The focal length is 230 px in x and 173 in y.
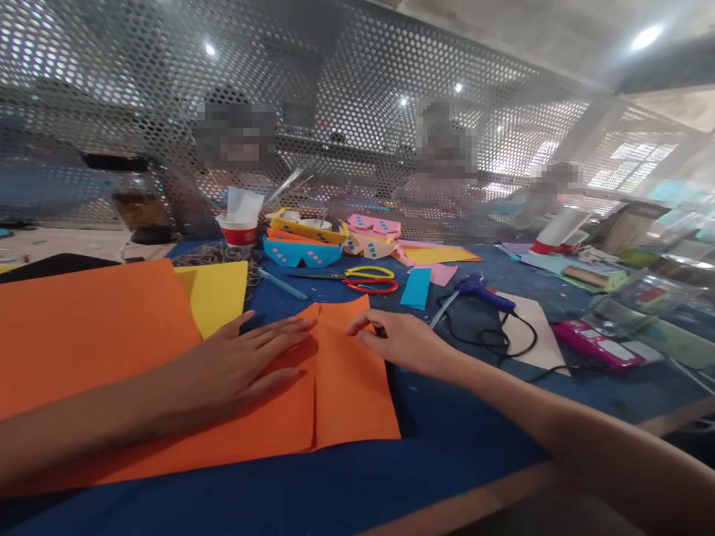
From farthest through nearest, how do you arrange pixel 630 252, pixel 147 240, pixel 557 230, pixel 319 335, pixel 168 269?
pixel 630 252 > pixel 557 230 > pixel 147 240 > pixel 168 269 > pixel 319 335

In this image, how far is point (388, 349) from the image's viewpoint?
24.6cm

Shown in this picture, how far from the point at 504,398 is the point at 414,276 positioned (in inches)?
12.06

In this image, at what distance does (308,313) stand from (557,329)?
401mm

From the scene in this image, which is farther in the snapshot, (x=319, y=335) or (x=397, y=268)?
(x=397, y=268)

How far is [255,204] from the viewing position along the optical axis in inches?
17.79

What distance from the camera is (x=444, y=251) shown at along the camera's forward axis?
24.44 inches

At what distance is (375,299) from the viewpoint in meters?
0.396

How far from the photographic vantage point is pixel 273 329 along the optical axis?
0.919 feet

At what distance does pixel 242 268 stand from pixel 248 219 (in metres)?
0.138

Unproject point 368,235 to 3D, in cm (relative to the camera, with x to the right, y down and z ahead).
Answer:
(2.7, -9.4, 52.1)

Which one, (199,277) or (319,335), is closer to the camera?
(319,335)

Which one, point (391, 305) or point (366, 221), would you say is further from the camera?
point (366, 221)

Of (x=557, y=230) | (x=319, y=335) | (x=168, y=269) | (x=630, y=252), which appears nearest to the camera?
(x=319, y=335)

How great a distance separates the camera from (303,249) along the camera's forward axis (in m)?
0.445

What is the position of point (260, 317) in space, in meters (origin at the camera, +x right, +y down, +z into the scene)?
(-0.131, 0.089, 0.326)

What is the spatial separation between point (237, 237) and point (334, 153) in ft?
6.704

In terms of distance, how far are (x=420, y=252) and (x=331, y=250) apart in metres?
0.255

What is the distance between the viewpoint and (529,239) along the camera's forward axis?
84.9cm

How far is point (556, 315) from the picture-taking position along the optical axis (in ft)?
1.372

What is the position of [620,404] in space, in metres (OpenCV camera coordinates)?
(0.320, 0.220, 0.259)

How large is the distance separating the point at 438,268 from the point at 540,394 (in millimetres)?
360

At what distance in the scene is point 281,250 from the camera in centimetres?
44.4
